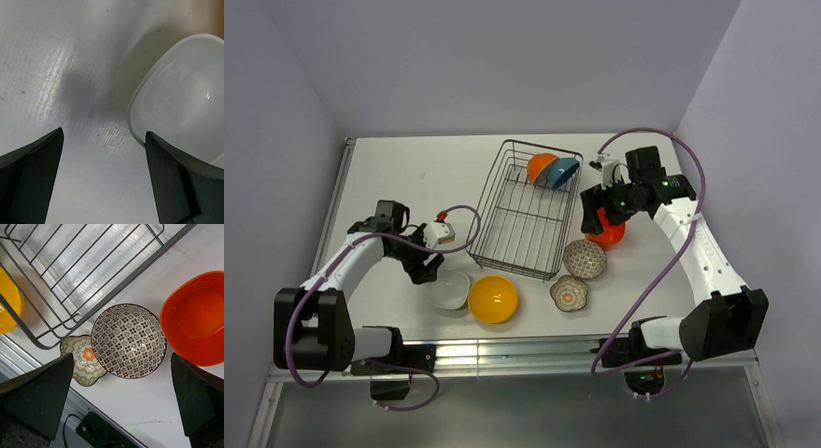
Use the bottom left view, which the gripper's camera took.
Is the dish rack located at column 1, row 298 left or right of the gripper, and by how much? Should be 17.0 centimeters to the left.
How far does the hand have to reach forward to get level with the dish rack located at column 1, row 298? The dish rack located at column 1, row 298: 11.6 centimeters.
